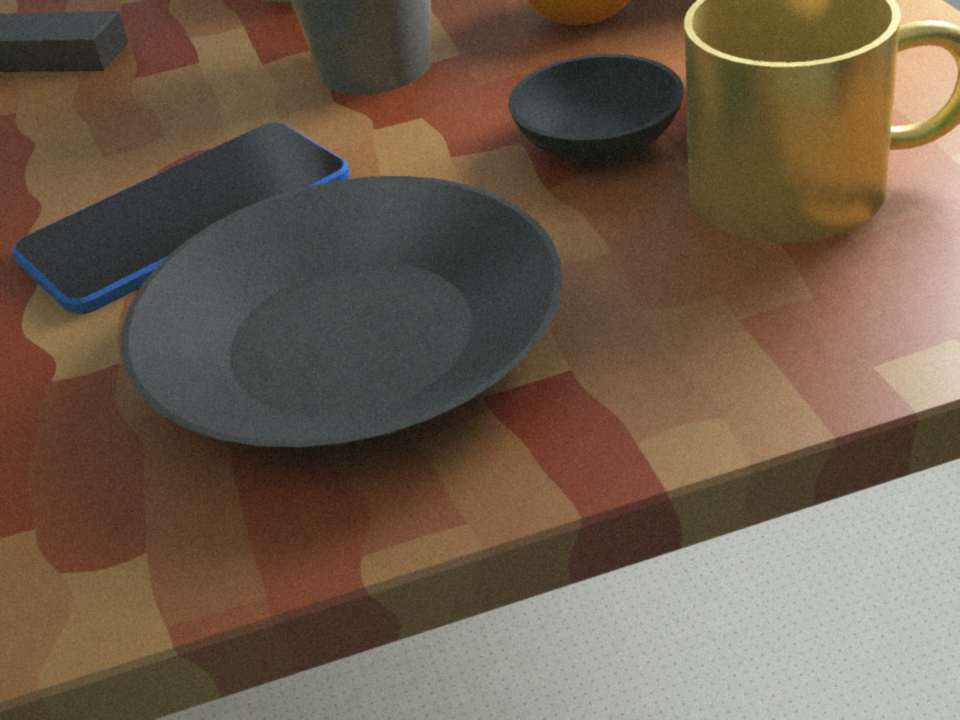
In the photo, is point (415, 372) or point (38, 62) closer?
point (415, 372)

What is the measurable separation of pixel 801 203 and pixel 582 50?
0.21 meters

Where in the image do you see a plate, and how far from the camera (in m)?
[341, 311], 0.545 m

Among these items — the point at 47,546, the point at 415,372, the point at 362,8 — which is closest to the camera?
the point at 47,546

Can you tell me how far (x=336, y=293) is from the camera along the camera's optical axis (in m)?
0.56

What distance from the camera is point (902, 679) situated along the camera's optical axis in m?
1.20

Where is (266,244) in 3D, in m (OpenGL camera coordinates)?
(-0.092, 0.050, -0.572)

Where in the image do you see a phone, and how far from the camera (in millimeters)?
(167,214), 613 millimeters

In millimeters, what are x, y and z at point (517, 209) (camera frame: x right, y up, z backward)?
(16, 62, -551)

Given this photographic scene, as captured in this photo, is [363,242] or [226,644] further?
[363,242]

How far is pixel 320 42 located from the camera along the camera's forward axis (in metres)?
0.68

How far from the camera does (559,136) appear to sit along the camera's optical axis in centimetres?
59.1

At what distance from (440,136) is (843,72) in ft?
0.71

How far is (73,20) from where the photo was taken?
0.77 m

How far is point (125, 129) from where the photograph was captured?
0.70 metres

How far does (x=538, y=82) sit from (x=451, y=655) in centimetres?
76.9

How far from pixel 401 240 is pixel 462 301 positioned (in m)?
0.05

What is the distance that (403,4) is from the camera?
2.194 ft

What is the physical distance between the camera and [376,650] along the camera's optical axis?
4.263ft
